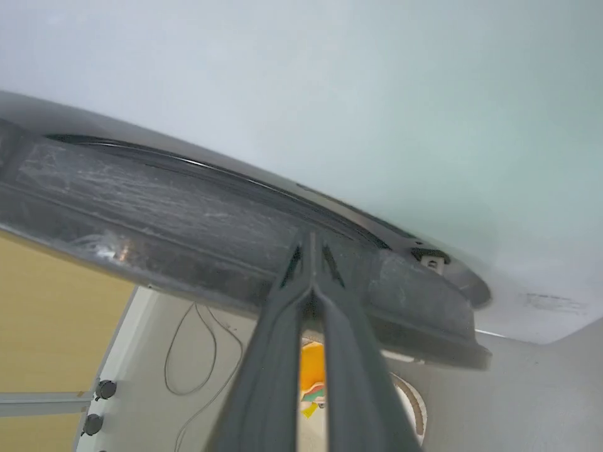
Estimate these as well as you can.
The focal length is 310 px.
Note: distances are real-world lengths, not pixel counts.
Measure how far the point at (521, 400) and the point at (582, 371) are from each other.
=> Roughly 4.3 inches in a straight line.
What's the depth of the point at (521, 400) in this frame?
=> I'd estimate 20.2 inches.
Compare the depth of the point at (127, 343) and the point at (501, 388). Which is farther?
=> The point at (127, 343), by depth.
